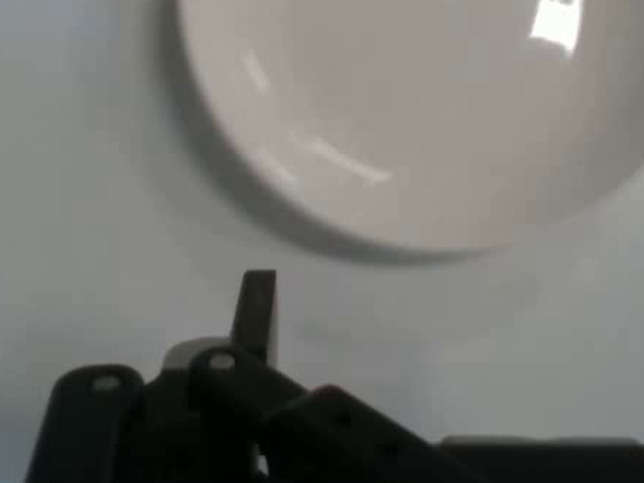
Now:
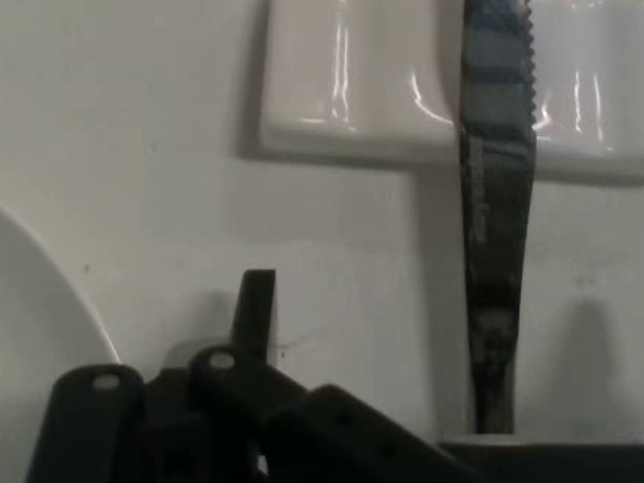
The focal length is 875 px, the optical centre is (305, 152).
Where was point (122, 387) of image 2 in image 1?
on the gripper
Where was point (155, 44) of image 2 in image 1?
out of view
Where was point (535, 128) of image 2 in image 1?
out of view
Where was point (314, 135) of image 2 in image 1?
out of view
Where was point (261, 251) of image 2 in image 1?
out of view
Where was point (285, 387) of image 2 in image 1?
on the gripper
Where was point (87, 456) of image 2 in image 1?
on the gripper
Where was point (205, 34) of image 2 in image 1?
out of view
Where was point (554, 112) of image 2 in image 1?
out of view
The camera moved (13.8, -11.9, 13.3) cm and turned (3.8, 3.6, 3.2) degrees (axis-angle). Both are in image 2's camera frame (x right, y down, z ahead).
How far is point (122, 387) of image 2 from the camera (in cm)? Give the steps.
Match in image 1: it moves with the camera, so can't triangulate
Depth by eye ≈ 11.9 cm
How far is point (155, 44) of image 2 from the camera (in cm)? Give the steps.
Match in image 1: out of view, so can't triangulate
Depth by eye ≈ 21.4 cm
